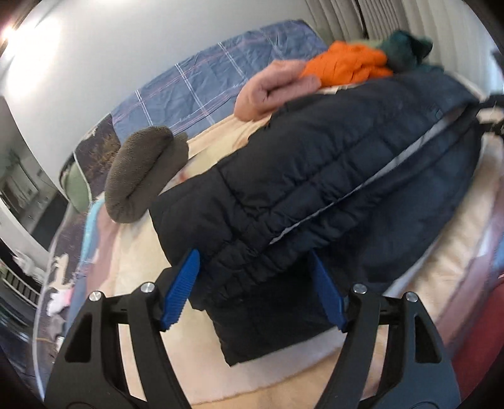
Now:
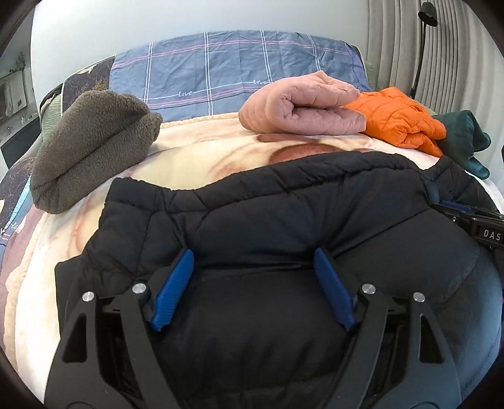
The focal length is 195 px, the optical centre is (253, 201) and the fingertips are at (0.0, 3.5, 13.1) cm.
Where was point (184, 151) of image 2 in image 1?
[211, 146]
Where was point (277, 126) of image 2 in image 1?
[260, 109]
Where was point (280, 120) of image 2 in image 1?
[261, 104]
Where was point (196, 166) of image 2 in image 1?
[224, 148]
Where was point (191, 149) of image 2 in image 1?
[215, 144]
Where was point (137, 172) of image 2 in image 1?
[187, 169]
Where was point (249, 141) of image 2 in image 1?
[249, 124]
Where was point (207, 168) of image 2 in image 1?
[230, 146]
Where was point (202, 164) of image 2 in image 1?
[227, 146]
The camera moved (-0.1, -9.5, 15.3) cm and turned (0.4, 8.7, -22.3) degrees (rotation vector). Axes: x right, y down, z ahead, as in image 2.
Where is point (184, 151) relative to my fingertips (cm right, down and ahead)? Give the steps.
Same point in image 1: (211, 146)
Lens distortion: small
Corrected for the turn = (211, 146) rotated by (-0.4, -8.7, 22.3) degrees = (205, 127)
Parallax in y = 127 − 151 = -24 px
Pixels from centre = 127 − 201 = -74 px
Depth = (focal length × move down − pixels from centre × move ahead) / parallax = (195 × (-9.5) − (-74) × 15.3) / (-24) = (-1852.5 − (-1132.2)) / (-24) = -720.3 / (-24) = 30.0 cm
Right of the camera ≈ -11.4 cm
Down from the camera ≈ -8.3 cm
From the fingertips = (right, down, depth) − fingertips = (-11.4, -8.3, 30.0) − (0.0, 3.5, 13.1) = (-11.4, -11.8, 16.9) cm
If I closed now, would that point be between the fingertips? no
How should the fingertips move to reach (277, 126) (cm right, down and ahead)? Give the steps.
Same point in image 1: (260, 109)
Lens distortion: too large to triangulate
Depth by eye ≈ 32.0 cm
Right of the camera ≈ 4.1 cm
Down from the camera ≈ -13.1 cm
From the fingertips = (right, down, depth) − fingertips = (4.1, -13.1, 32.0) − (0.0, 3.5, 13.1) = (4.1, -16.6, 18.9) cm
If I closed now, would that point be between the fingertips? no
